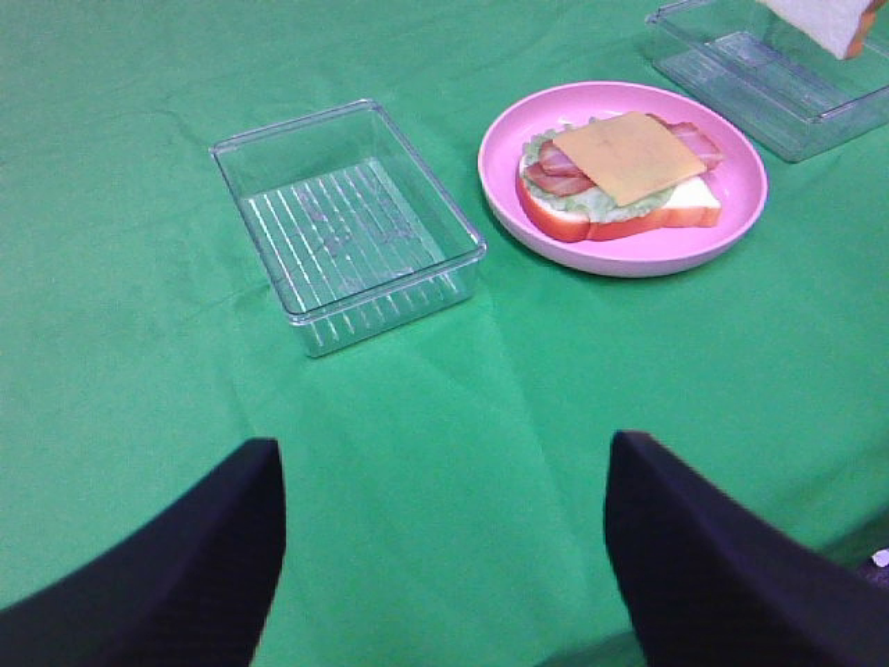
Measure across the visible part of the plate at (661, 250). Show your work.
True size ≈ 20.6 cm
Opposite edges: (481, 144), (758, 214)
Apparent size = √((758 − 481)² + (214 − 144)²) = 286 px
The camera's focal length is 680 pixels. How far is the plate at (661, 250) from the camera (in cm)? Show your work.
Depth = focal length × true size ÷ apparent size = 680 × 20.6 ÷ 286 = 49.0 cm
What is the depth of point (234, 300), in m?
0.47
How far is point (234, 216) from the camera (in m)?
0.53
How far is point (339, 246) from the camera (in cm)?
50.2
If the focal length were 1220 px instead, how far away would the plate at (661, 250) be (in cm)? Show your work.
Depth = focal length × true size ÷ apparent size = 1220 × 20.6 ÷ 286 = 87.9 cm
